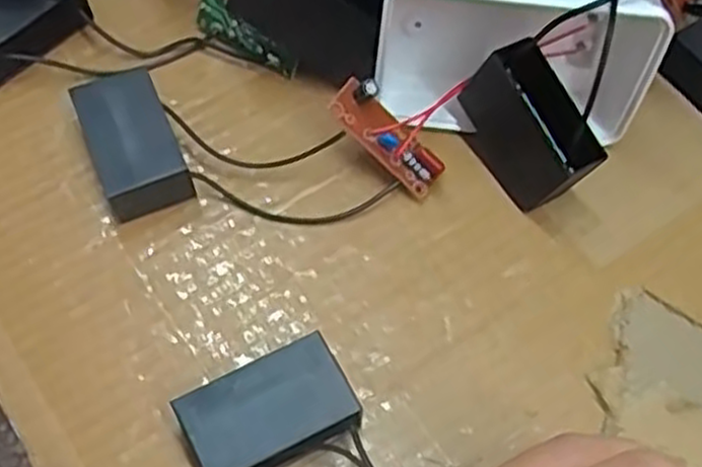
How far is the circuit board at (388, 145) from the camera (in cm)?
25.8
